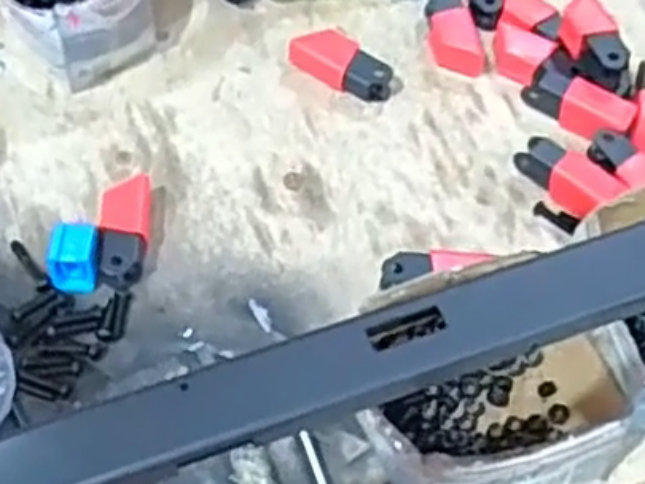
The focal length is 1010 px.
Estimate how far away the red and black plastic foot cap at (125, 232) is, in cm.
74.0
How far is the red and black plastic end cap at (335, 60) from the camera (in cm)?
83.5
